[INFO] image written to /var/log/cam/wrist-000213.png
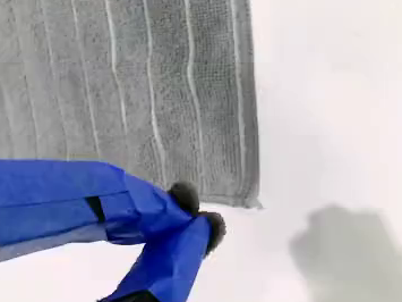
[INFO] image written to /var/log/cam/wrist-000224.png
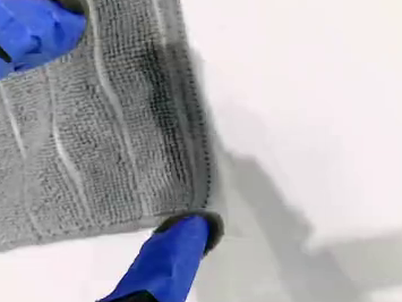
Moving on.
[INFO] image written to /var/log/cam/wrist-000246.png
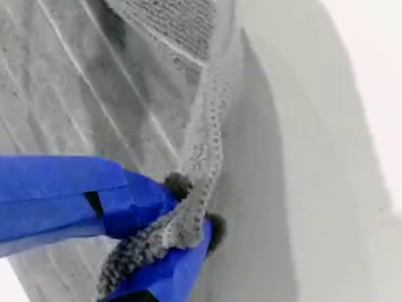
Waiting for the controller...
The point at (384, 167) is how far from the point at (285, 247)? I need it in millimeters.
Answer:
Approximately 52 mm.
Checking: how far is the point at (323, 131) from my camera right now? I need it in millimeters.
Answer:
Maybe 197 mm.
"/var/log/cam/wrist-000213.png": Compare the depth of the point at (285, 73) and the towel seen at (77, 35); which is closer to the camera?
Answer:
The point at (285, 73) is nearer the lens.
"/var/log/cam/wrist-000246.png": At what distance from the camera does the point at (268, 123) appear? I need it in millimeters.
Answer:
208 mm, roughly.
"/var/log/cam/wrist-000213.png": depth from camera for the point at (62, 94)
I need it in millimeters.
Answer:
That's 248 mm.
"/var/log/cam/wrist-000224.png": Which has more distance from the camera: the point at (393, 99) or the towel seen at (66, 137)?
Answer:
Probably the towel seen at (66, 137).
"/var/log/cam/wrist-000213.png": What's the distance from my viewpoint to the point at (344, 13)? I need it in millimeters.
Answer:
About 169 mm from the camera.
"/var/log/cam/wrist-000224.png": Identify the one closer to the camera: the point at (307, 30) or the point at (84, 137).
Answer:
The nearer one is the point at (307, 30).
